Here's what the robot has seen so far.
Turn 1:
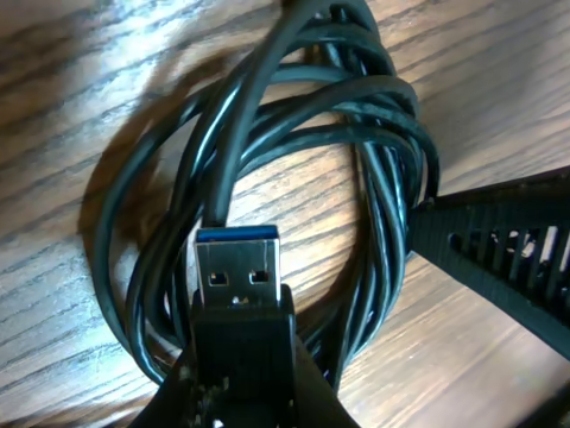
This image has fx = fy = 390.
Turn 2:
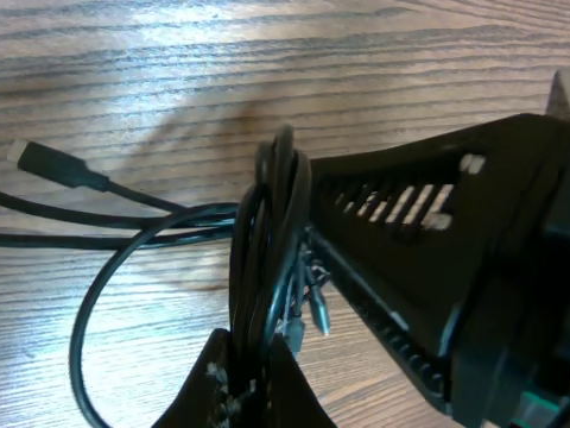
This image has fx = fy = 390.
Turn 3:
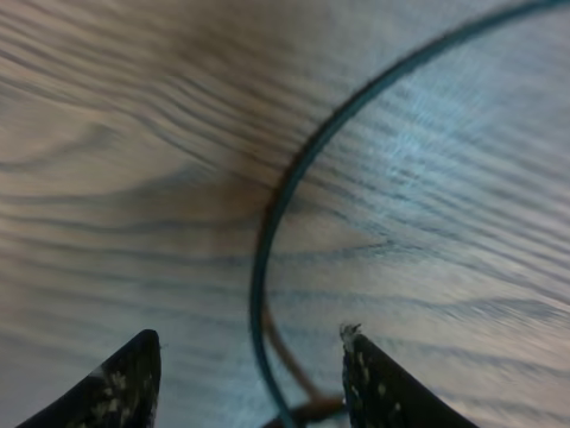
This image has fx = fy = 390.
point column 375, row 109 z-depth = 11 cm
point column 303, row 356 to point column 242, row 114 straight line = 8 cm
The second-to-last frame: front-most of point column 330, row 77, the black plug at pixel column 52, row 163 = the black plug at pixel column 52, row 163
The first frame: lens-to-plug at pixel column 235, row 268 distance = 7 cm
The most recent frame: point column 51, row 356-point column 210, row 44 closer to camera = point column 210, row 44
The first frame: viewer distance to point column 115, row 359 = 11 cm
